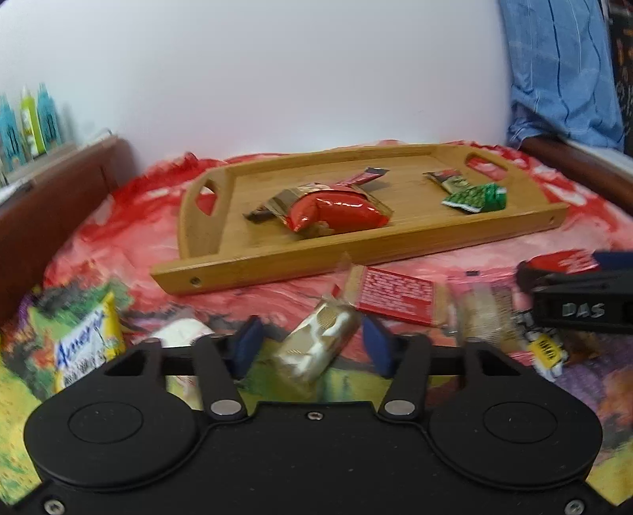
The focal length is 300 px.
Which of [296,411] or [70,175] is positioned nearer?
[296,411]

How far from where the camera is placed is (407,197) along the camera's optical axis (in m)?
0.289

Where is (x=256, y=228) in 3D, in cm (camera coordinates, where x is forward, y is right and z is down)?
(26.0, -5.3, -2.6)

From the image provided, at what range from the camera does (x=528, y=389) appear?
57 mm

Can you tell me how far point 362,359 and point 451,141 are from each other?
2.089 feet

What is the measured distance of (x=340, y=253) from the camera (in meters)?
0.200

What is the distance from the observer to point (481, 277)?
0.161 m

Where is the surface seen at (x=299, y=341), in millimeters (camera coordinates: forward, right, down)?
(142, -8, 41)

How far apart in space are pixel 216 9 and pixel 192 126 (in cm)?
27.0

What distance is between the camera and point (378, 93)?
1.836ft

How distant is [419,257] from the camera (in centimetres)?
21.5

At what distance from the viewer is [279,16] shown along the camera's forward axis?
17.71 inches

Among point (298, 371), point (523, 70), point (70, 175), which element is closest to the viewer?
point (298, 371)

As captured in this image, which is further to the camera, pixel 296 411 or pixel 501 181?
pixel 501 181

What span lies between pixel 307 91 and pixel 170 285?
521 millimetres

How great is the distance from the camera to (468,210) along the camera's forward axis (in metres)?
0.250

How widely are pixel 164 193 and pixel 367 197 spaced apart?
0.351 metres

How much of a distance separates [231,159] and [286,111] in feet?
0.517

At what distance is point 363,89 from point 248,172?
34.5 cm

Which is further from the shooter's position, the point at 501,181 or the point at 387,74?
the point at 387,74

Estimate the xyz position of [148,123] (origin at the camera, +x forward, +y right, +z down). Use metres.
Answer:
(0.539, -0.380, -0.299)

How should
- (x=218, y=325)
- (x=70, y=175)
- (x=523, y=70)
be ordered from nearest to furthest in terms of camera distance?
1. (x=218, y=325)
2. (x=70, y=175)
3. (x=523, y=70)

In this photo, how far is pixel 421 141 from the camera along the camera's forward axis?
0.624 metres
